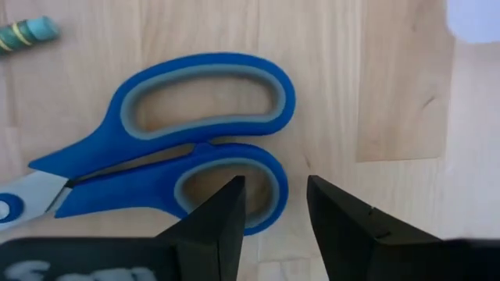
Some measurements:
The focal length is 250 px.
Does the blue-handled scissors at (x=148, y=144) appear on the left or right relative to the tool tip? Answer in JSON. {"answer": "left"}
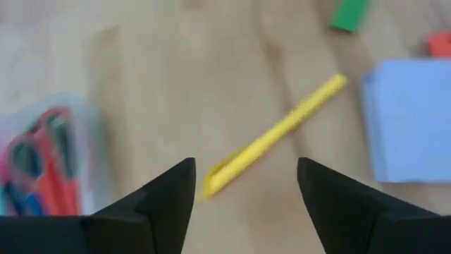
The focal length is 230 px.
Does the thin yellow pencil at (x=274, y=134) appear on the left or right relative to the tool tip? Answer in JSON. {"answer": "right"}
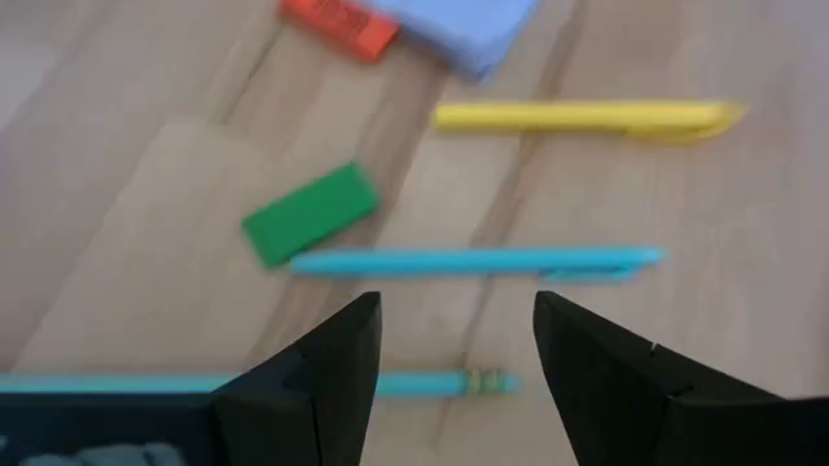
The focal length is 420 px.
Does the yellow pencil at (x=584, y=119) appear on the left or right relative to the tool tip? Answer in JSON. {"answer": "right"}
